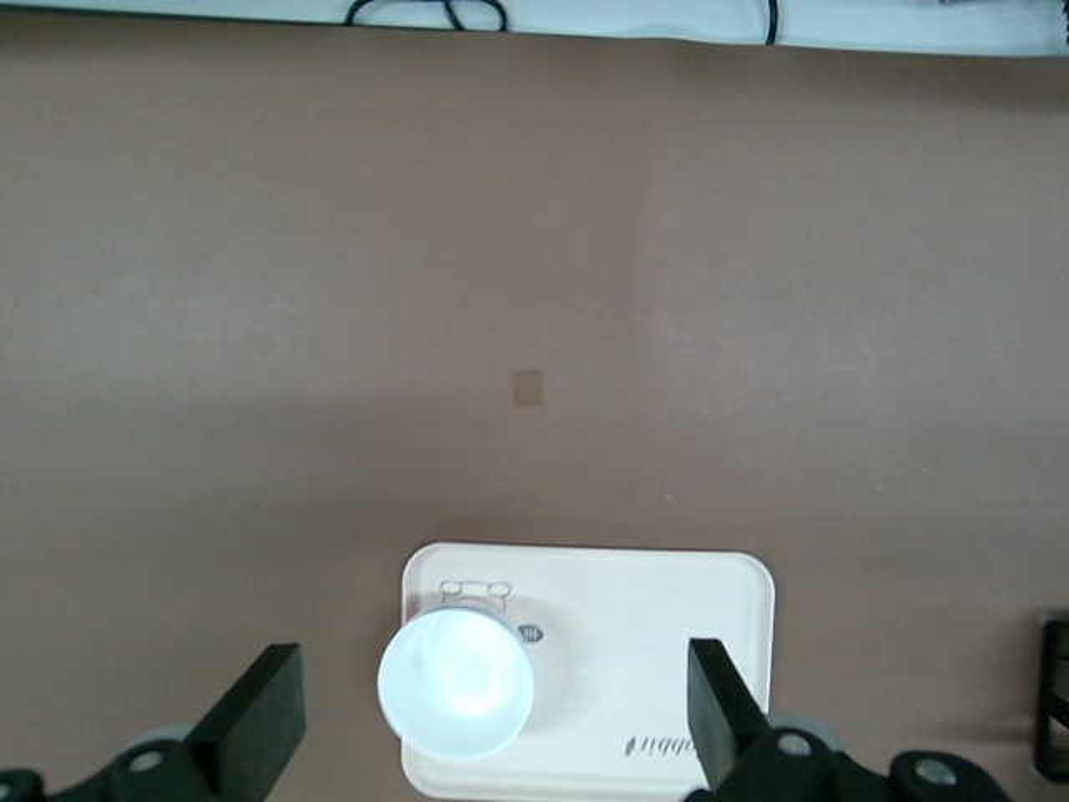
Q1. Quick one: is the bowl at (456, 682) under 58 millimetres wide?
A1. nope

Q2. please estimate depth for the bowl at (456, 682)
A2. approximately 21.0 inches

